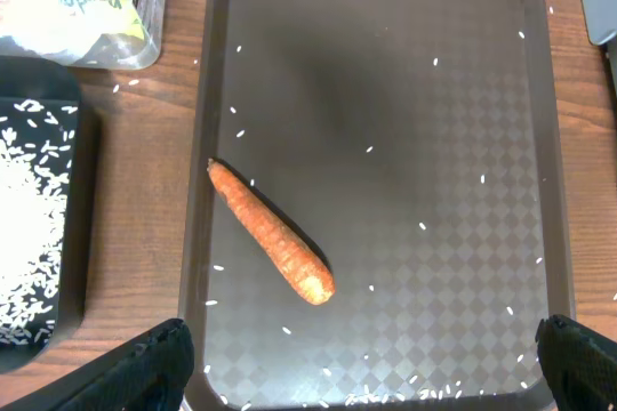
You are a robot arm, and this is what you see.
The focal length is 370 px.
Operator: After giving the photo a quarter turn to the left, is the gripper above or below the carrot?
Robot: above
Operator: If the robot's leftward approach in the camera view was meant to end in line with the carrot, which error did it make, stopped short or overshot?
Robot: stopped short
